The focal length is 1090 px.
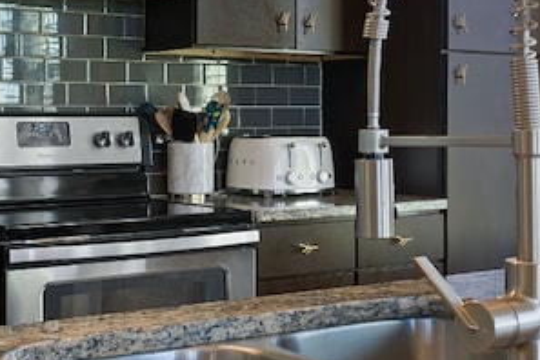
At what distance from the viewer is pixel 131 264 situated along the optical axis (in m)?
2.93

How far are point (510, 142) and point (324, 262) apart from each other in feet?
7.20

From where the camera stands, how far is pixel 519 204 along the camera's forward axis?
1194 mm

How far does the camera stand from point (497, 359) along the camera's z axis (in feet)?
5.67

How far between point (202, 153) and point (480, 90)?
0.99 meters

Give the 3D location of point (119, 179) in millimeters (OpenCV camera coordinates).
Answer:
(-503, -3, 3630)

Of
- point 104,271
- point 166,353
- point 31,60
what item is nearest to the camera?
point 166,353

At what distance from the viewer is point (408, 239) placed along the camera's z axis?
3.57m

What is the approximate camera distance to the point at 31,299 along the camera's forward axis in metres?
2.76

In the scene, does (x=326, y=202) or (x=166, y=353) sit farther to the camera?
(x=326, y=202)

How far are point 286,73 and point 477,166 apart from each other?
0.81 meters

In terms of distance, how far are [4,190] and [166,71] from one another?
0.73 metres

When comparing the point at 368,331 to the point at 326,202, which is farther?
the point at 326,202

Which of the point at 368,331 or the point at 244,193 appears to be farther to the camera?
the point at 244,193

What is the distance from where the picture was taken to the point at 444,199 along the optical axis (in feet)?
12.1

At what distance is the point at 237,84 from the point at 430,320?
229 cm

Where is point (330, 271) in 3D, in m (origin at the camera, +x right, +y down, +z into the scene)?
(0.18, 0.28, 3.39)

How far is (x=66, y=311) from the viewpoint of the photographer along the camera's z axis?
9.29 feet

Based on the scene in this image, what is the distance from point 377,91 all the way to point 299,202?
231 cm

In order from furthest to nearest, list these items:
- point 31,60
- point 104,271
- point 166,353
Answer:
1. point 31,60
2. point 104,271
3. point 166,353

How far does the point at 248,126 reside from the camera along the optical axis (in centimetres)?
400

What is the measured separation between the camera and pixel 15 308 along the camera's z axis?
2.73m

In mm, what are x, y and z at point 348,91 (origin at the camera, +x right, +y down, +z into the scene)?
(291, -329, 4089)
